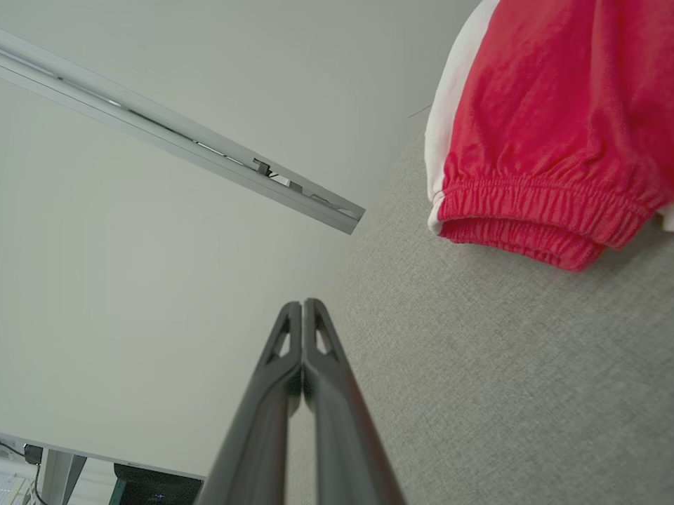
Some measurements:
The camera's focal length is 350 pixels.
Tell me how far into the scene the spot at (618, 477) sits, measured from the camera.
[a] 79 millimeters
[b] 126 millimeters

b

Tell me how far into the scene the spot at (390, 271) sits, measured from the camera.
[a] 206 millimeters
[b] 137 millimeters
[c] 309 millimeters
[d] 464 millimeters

c

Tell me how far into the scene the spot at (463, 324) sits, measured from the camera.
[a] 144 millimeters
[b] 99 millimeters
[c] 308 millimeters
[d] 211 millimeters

d

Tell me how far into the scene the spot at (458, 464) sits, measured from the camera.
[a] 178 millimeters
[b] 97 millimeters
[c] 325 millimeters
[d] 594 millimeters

a

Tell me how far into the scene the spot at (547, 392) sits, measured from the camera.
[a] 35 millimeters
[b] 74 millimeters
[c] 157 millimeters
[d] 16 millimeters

c

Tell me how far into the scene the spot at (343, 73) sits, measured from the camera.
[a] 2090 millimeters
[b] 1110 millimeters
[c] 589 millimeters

c

